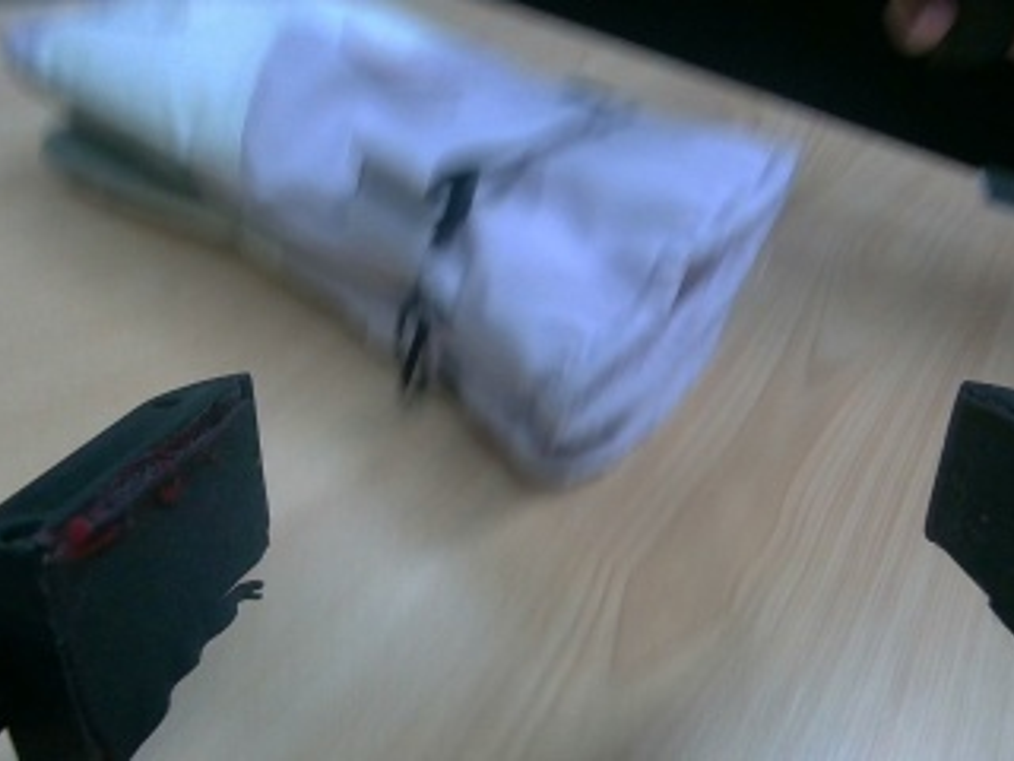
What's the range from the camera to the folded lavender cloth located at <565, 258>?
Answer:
The distance between the camera and the folded lavender cloth located at <565, 258> comes out to 18.9 centimetres.
